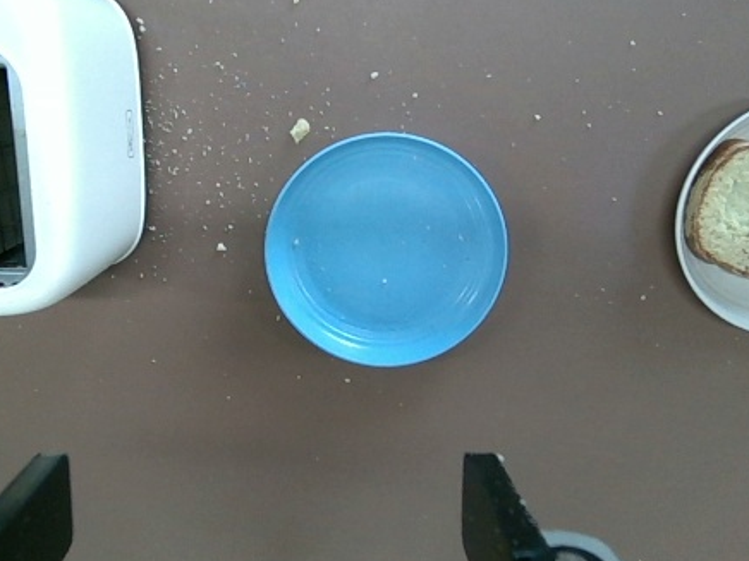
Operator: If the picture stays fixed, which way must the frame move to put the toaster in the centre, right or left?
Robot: left
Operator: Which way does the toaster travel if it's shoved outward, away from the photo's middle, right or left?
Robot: left
